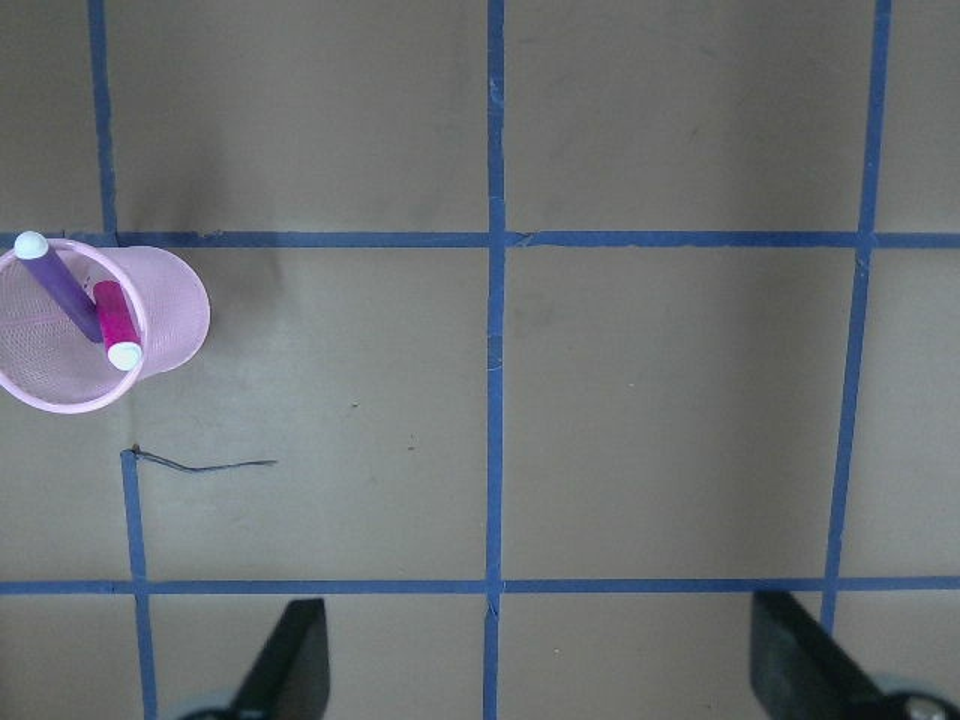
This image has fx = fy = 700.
Question: Going 8 cm along the direction the fingers point: short of the purple pen at [32, 248] still?
Answer: Yes

Question: How far should you strafe to line up with the purple pen at [32, 248]?
Answer: 22.9 cm left

